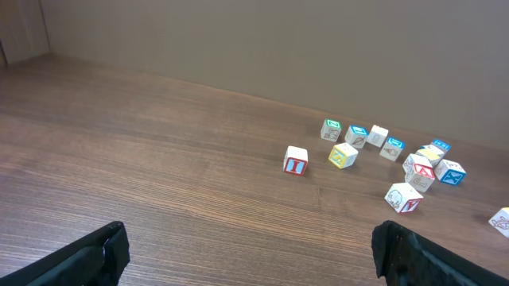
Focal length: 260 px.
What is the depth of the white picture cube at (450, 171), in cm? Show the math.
Physical size ≈ 4.2 cm
Edge pixels: (441, 181), (458, 164)
Apparent size = √((458 - 441)² + (181 - 164)²) = 24 px
Distance from the camera = focal length × physical size / apparent size = 260 × 4.2 / 24 = 45.5 cm
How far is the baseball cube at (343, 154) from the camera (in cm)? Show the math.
Physical size ≈ 4.1 cm
Edge pixels: (336, 165), (350, 145)
Apparent size = √((350 - 336)² + (165 - 145)²) = 24 px
Distance from the camera = focal length × physical size / apparent size = 260 × 4.1 / 24 = 44.4 cm
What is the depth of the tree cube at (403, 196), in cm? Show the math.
Physical size ≈ 3.9 cm
Edge pixels: (393, 208), (412, 187)
Apparent size = √((412 - 393)² + (208 - 187)²) = 28 px
Distance from the camera = focal length × physical size / apparent size = 260 × 3.9 / 28 = 36.2 cm
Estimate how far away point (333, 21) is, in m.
0.518
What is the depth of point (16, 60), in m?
0.538
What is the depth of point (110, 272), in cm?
8.4
